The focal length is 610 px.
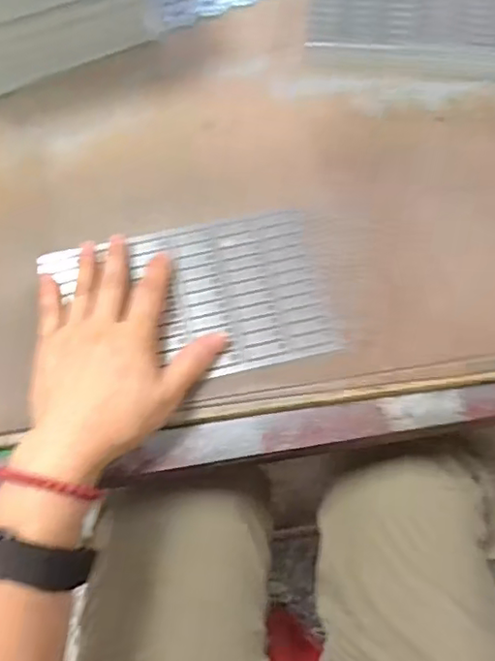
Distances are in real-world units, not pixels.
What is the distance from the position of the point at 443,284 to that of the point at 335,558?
0.732ft

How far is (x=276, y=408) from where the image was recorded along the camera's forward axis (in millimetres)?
402

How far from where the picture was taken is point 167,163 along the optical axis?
0.480m

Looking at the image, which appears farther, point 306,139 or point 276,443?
point 306,139

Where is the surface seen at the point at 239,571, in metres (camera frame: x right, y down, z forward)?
(-0.006, 0.178, 0.446)

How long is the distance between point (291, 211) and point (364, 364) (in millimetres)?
131

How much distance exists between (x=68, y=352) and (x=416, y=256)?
0.817 ft

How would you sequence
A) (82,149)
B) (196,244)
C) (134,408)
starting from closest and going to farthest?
(134,408) < (196,244) < (82,149)

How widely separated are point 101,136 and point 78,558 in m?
0.321

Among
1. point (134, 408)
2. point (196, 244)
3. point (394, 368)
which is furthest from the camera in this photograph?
point (196, 244)

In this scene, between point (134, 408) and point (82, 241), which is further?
point (82, 241)

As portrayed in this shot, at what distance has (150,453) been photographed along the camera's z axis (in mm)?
397

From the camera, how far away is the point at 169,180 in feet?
1.556

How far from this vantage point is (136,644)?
418mm

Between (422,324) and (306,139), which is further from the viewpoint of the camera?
(306,139)

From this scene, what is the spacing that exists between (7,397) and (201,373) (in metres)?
0.129

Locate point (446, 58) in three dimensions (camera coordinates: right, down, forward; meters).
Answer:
(0.159, -0.217, 0.493)

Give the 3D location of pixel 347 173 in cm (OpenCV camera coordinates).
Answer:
(7.5, -11.8, 46.2)

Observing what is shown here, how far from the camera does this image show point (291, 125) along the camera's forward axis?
489mm

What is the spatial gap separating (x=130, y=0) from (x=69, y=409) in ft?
1.052

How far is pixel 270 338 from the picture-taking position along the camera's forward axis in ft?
1.358

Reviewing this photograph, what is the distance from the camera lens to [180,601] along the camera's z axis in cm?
42.3

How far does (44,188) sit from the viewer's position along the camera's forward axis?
469 millimetres
